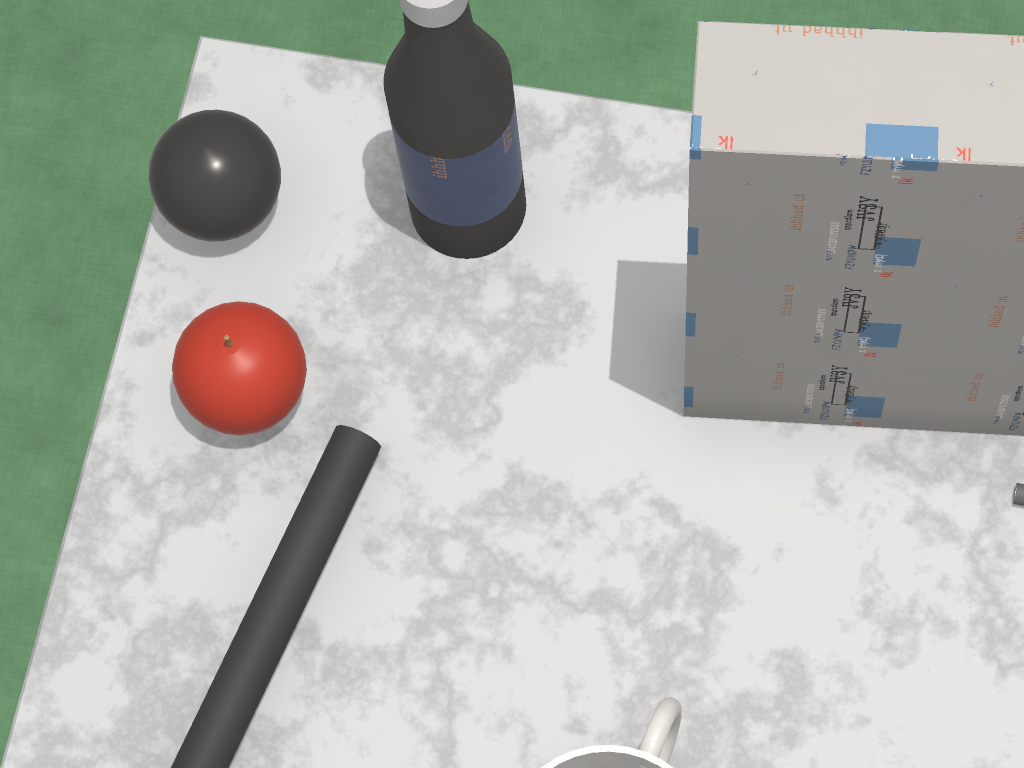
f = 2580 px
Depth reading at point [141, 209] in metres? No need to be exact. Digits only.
2.3

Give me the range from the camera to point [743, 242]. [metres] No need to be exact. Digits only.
1.1

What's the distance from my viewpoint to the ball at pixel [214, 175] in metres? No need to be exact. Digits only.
1.3

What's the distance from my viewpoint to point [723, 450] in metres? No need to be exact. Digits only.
1.3

